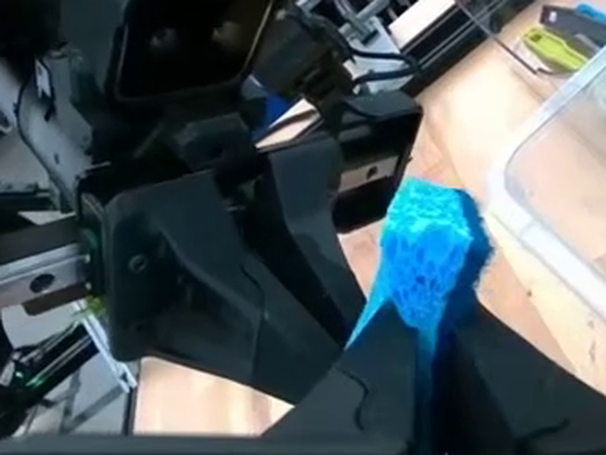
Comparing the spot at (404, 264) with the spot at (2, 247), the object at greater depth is the spot at (2, 247).
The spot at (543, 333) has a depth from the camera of 36.4 cm.
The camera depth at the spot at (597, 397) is 6.3 cm.
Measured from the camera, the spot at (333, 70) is 64.2 cm away.
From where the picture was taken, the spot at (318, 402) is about 6.5 cm away.
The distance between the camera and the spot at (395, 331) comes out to 8.5 cm.
